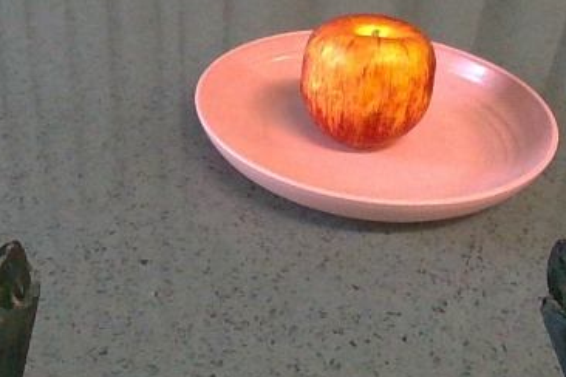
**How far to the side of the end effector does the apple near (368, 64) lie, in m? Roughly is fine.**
0.06 metres to the right

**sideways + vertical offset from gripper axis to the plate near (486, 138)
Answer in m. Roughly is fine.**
0.14 metres to the right, 0.11 metres down

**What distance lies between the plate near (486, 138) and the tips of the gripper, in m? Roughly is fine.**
0.28 metres

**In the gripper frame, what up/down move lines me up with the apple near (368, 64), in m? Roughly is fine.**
0.06 metres down

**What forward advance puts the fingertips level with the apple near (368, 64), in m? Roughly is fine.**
0.20 metres

